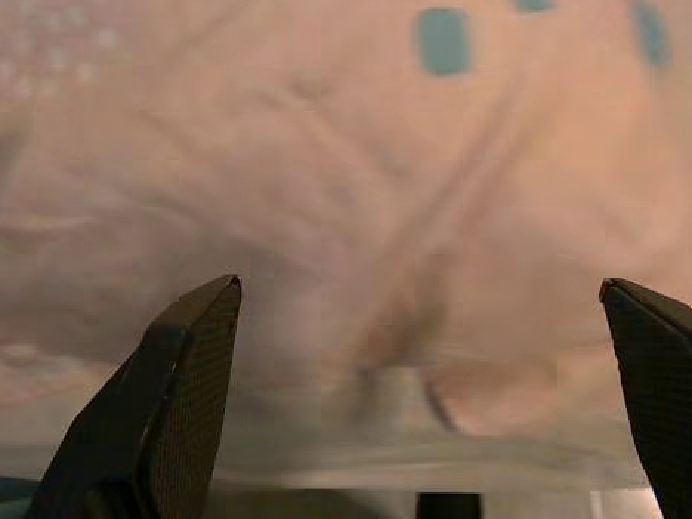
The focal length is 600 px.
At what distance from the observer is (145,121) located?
17.7 cm

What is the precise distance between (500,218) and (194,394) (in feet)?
0.39

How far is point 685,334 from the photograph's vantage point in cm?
8.5

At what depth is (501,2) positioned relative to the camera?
0.564 feet

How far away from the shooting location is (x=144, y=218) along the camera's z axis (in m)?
0.18

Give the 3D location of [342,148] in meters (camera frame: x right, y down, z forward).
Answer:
(-0.001, -0.033, 0.175)

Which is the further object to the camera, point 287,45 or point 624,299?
point 287,45

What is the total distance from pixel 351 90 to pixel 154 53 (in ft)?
0.20

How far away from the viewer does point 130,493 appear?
2.70 inches

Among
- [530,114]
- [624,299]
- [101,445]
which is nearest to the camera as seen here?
[101,445]

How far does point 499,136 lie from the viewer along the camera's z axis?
170mm

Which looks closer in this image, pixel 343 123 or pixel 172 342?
pixel 172 342

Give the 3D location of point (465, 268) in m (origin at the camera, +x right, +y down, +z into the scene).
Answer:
(0.038, 0.003, 0.188)

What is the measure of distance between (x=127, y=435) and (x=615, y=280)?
0.09 m

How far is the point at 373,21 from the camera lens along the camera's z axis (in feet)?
0.56

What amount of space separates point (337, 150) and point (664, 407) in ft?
0.37

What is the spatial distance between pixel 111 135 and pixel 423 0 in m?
0.10

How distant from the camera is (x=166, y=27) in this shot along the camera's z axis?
0.566 ft

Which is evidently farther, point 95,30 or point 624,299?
point 95,30

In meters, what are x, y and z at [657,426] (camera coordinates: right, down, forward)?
(0.048, 0.026, 0.091)

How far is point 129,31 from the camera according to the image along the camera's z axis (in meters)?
0.17

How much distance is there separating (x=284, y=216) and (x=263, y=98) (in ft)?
0.12

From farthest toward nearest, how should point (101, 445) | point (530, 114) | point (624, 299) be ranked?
point (530, 114) → point (624, 299) → point (101, 445)
